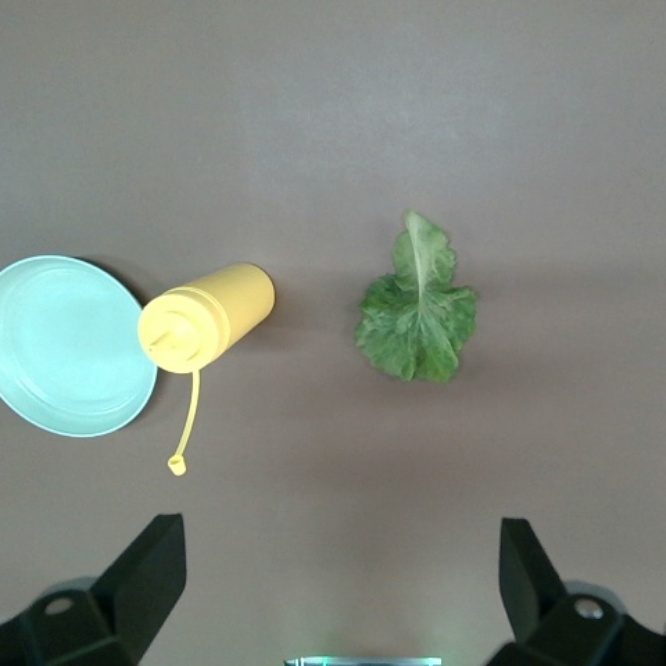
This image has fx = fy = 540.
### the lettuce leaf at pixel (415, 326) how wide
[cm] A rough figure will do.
Approximately 11 cm.

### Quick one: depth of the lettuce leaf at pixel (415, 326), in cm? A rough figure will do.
It's roughly 54 cm from the lens.

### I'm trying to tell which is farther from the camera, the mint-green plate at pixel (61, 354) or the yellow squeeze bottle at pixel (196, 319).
Probably the mint-green plate.

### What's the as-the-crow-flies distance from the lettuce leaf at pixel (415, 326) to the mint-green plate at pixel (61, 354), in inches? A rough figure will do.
About 15 in apart.

